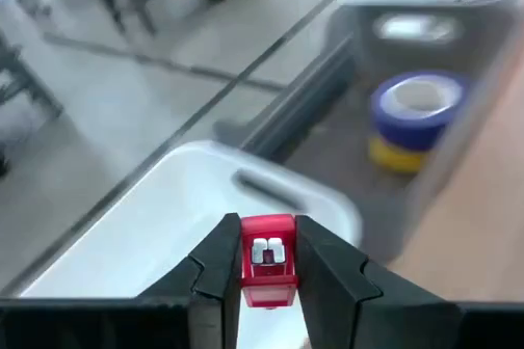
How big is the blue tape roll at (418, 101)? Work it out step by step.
Physical span ≈ 6.4 cm
Opposite edges: (387, 141), (439, 72)
Span in the image = √((439 - 387)² + (141 - 72)²) = 86 px
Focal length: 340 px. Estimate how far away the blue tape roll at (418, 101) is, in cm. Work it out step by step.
Distance = focal length · physical span / span in the image = 340 · 6.4 / 86 = 25.3 cm
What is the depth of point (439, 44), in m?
0.277
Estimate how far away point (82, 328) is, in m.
0.035
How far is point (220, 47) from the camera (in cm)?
267.7
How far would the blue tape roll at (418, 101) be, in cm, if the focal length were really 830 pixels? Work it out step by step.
Distance = focal length · physical span / span in the image = 830 · 6.4 / 86 = 61.8 cm
